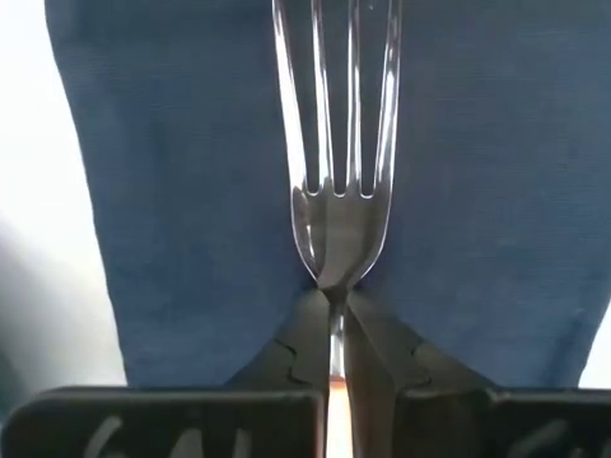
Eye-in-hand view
The dark blue napkin at pixel column 522, row 191 is how far from the orange-handled fork at pixel column 330, row 192 in inches? A rough figure will do. ~2 in
Pixel column 112, row 31 is how far from pixel column 12, row 178 in inches? A rough figure will do. ~2 in
Pixel column 220, row 383 is how far from pixel column 218, row 115 in inches? A rough figure will do. ~3 in
Pixel column 600, row 148 is how far from pixel column 376, row 252 in inches? A rough figure will do. ~2 in
Could you estimate how far the dark blue napkin at pixel column 522, row 191 is from the camera in inches? A rough figure will do. ~4 in
